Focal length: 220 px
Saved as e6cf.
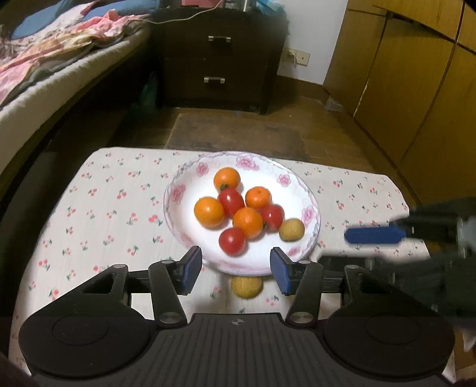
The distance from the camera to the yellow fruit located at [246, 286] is 0.198 m.
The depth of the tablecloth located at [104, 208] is 0.252 m.
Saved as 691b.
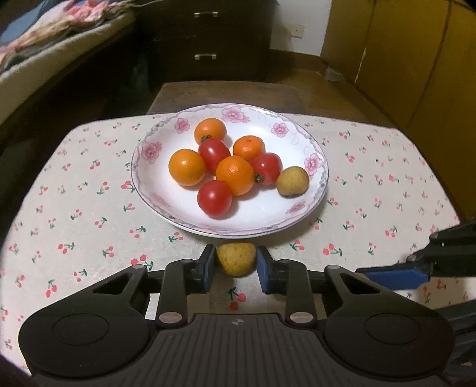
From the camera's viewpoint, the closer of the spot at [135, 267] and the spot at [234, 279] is the spot at [135, 267].
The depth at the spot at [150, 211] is 0.193 m.
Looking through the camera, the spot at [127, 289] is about 0.073 m away.
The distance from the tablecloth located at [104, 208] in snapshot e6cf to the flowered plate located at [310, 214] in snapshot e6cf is 0.262 m.
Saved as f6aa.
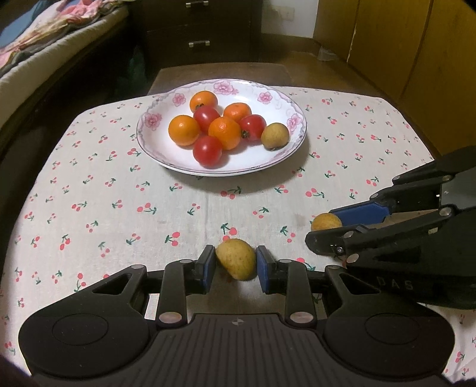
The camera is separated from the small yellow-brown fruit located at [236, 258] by 0.140 m.
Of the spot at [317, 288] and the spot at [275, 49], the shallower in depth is the spot at [317, 288].
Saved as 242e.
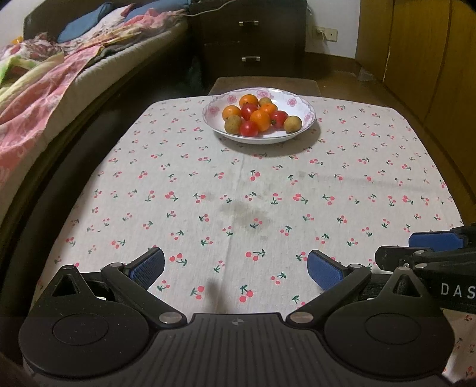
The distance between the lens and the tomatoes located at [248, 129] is 0.313 m.
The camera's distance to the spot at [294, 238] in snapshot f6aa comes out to 0.181 m.
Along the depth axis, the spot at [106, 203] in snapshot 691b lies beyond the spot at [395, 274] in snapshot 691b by 0.080 m.
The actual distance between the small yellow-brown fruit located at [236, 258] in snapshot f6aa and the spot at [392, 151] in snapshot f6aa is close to 0.265 m.
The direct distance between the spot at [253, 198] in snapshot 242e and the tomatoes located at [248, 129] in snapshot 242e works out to 0.111 m.
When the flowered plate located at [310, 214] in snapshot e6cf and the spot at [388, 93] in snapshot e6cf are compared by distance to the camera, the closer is the flowered plate located at [310, 214] in snapshot e6cf.
